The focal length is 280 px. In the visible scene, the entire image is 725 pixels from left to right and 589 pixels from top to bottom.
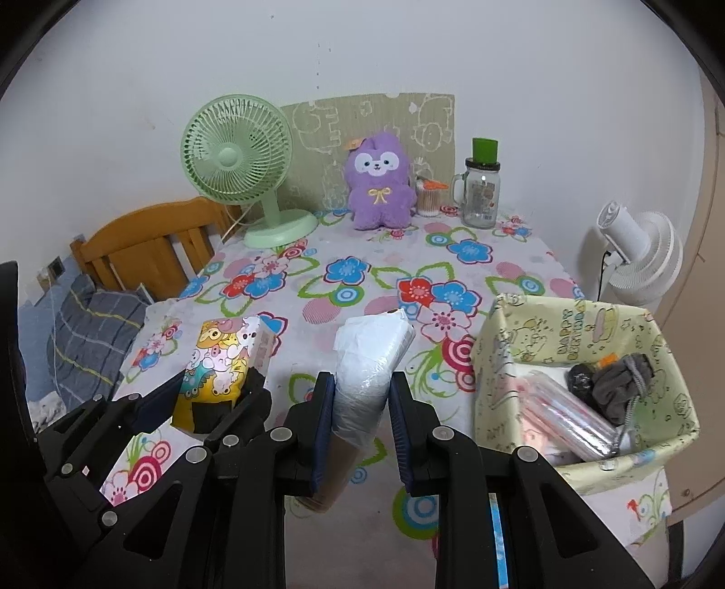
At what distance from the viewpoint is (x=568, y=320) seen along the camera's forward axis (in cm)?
20.3

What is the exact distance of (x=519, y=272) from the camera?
0.400 m

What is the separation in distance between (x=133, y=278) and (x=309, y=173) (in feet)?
2.626

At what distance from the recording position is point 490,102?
45.0cm

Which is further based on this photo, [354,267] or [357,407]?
[354,267]

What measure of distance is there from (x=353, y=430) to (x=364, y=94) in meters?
0.643

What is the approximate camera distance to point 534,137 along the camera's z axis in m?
0.482

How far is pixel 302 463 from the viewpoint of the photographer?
0.070 metres

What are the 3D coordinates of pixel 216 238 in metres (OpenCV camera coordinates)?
(-0.428, -0.215, 0.734)

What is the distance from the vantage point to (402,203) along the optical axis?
0.520 metres

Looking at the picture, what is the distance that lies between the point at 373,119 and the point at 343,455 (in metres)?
0.640

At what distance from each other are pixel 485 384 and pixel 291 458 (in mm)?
172

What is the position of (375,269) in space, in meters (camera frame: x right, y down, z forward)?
(0.024, -0.064, 0.436)

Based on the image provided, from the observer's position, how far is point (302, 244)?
536 mm

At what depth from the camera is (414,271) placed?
42.4cm

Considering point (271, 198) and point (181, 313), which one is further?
point (271, 198)

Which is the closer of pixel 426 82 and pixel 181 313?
pixel 181 313

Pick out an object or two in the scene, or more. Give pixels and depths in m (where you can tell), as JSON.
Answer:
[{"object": "pale yellow fabric bin", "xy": [512, 335]}, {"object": "clear-wrapped pack", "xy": [569, 417]}, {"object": "grey pouch", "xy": [623, 381]}, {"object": "purple plush", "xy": [379, 181], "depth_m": 0.507}, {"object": "white plastic-wrapped pack", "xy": [369, 358], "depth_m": 0.115}, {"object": "floral table", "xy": [363, 281], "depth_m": 0.417}]
